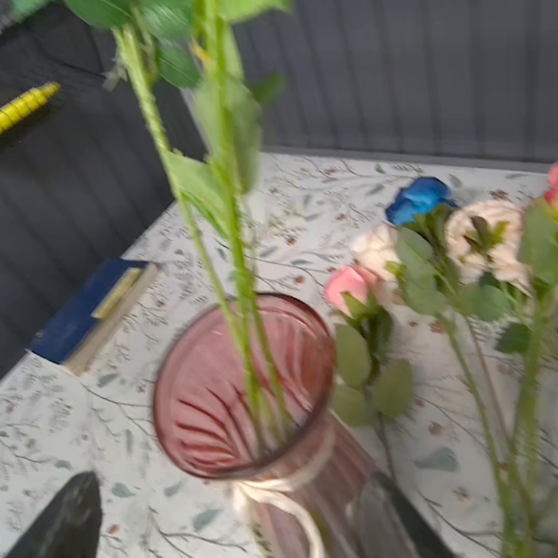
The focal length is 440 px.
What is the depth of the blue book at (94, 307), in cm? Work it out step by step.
True size ≈ 17.9 cm
Opposite edges: (54, 362), (130, 260)
Size in pixels = √((130 − 54)² + (362 − 260)²) = 127 px
Distance = focal length × true size / size in pixels = 440 × 17.9 / 127 = 62.0 cm
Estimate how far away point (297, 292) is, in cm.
54.6
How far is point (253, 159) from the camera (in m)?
0.222
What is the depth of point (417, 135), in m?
0.653
